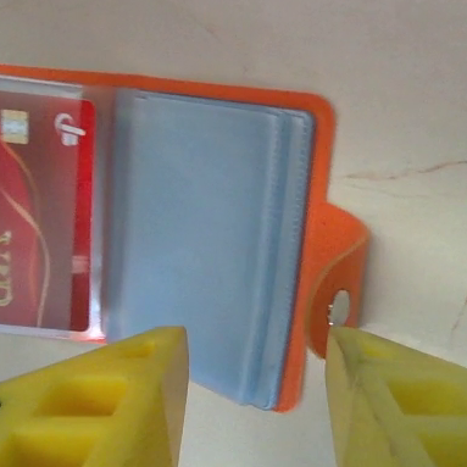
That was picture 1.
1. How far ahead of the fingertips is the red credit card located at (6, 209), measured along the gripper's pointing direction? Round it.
7 cm
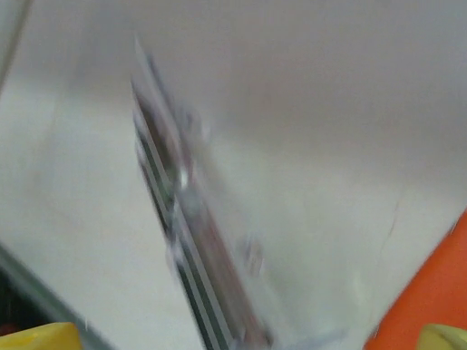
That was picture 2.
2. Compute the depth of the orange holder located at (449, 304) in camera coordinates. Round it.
18 cm
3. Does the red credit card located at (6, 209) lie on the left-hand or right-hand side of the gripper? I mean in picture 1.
Left
